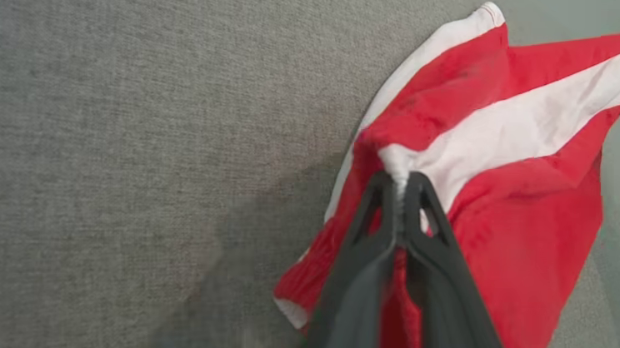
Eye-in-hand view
Prompt: Depth to the point at <38, 275>, please. In meters, please. Reply in plain English.
Response: 0.119 m.

Prompt: Order the point at <164, 89> and the point at <251, 64> by distance to the camera: which is closest? Reply in plain English.
Response: That would be the point at <164, 89>.

Prompt: what depth is the point at <123, 29> at
In meters, please. Reply in plain English.
Response: The camera is 0.149 m from the point at <123, 29>.

Prompt: Give me the depth of the point at <339, 133>. In meters, please. Reply in plain English.
Response: I'd estimate 0.188 m.

Prompt: Of the point at <285, 238> and the point at <65, 236>, which sits deeper in the scene? Reply in plain English.
Response: The point at <285, 238> is farther.

Prompt: What's the 3D distance the point at <65, 236> to the point at <251, 64>? In meters, please. Reply in plain English.
Response: Just about 0.090 m.

Prompt: Length of the straight line joining the point at <123, 29> and the point at <164, 89>? In meters, please. Reply in plain English.
Response: About 0.024 m, straight-line.

